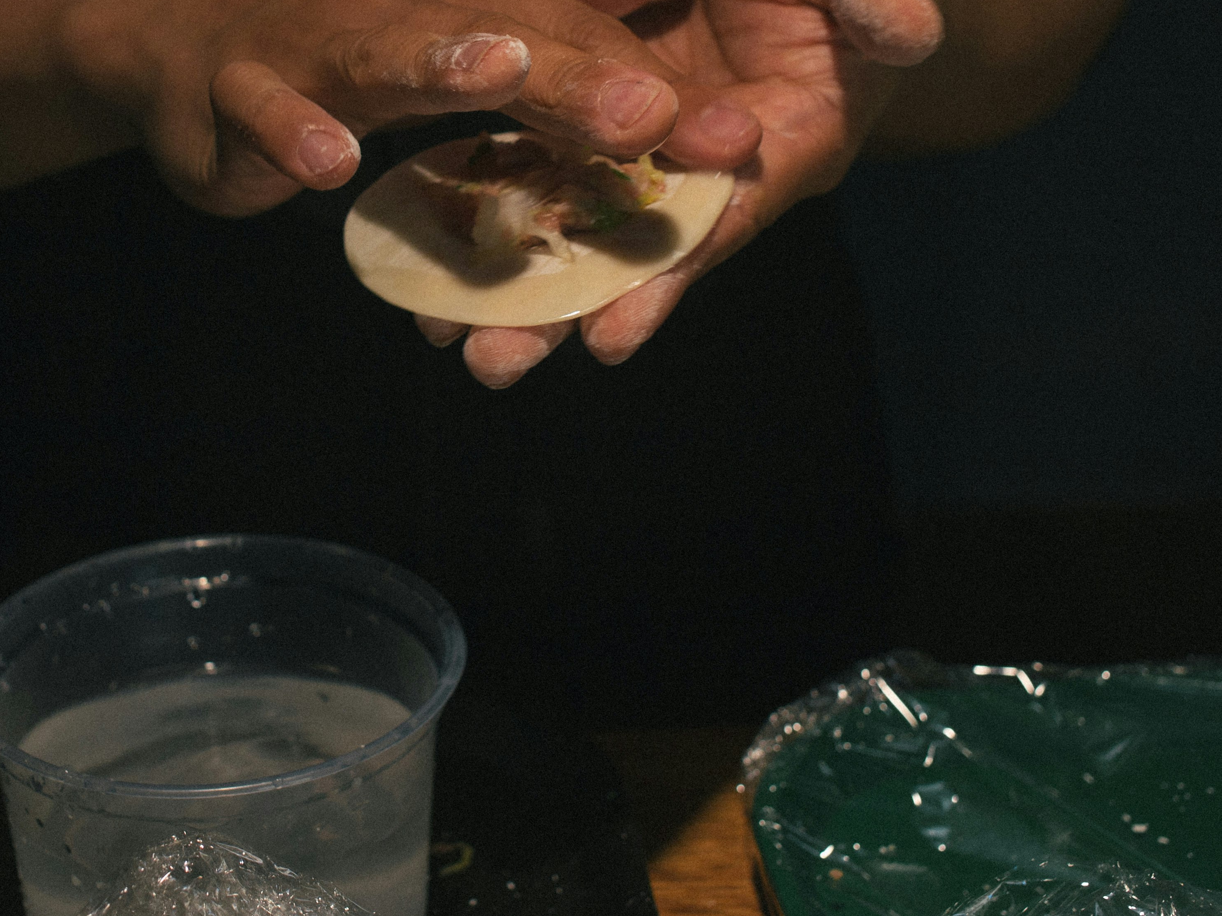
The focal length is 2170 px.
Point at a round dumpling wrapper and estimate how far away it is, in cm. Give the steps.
Location: (514, 280)
Edge pixels: (347, 253), (699, 244)
Size in pixels = √((699 - 347)² + (253 - 244)²) = 352 px
Physical size ≈ 9.3 cm
Distance from the camera = focal length × physical size / size in pixels = 2170 × 9.3 / 352 = 57.3 cm
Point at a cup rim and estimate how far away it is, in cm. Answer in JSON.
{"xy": [238, 788], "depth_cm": 44.4}
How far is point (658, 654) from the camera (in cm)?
75.6
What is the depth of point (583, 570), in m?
0.737
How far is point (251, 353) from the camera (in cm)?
69.9
